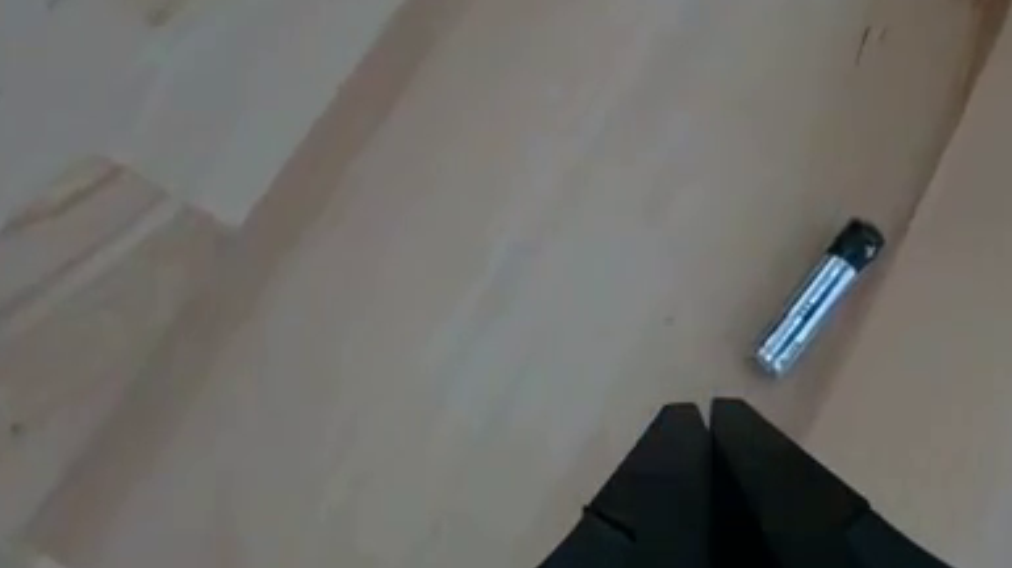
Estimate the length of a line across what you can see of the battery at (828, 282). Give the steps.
Real size ≈ 4.3 cm
Endpoints: (762, 371), (871, 226)
Size in pixels = sqrt((871 - 762)^2 + (371 - 226)^2) = 181 px
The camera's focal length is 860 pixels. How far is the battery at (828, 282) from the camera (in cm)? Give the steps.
Depth = focal length * real size / size in pixels = 860 * 4.3 / 181 = 20.4 cm
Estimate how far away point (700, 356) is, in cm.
20.1
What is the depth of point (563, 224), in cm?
20.7
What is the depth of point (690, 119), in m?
0.216
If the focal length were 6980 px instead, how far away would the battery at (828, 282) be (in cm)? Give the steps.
Depth = focal length * real size / size in pixels = 6980 * 4.3 / 181 = 165.8 cm
